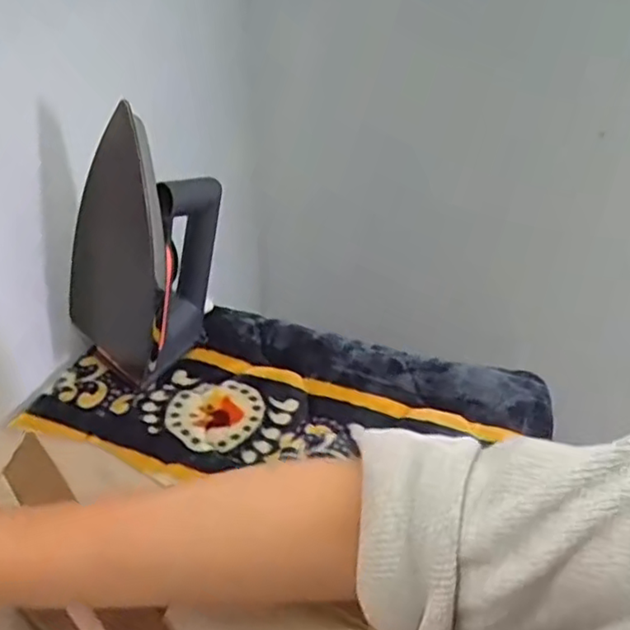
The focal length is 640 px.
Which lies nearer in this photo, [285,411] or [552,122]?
[552,122]

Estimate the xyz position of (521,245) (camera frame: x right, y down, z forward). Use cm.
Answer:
(13.7, -4.6, 42.2)

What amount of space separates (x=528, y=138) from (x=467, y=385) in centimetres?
28.6

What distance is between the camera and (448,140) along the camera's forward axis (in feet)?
1.11

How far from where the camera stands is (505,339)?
53.8 cm

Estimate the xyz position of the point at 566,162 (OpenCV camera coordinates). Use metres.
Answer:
(0.121, -0.073, 0.305)

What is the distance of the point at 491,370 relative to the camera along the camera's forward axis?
55.8cm

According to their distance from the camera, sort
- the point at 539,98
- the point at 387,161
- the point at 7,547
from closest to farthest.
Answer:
the point at 539,98, the point at 7,547, the point at 387,161

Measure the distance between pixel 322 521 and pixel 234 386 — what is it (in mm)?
268

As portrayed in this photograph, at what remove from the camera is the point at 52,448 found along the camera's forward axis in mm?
423

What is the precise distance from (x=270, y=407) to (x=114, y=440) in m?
0.12

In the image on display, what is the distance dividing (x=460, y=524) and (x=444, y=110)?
18.9 centimetres

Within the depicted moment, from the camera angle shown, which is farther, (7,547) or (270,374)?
(270,374)

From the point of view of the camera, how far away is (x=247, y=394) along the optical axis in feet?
1.76

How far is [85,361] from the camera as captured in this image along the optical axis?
0.57 metres

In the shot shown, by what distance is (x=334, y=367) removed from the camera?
0.56 metres

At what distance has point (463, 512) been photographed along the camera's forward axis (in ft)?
0.83

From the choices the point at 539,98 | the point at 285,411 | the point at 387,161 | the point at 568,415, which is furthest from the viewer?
the point at 568,415

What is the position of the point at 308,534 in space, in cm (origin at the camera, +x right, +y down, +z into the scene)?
(-0.3, 10.0, 29.0)

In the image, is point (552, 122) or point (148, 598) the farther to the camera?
point (148, 598)

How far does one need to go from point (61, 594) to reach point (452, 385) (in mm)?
347

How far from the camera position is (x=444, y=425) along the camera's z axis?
0.51m

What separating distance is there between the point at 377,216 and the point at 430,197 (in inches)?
2.62
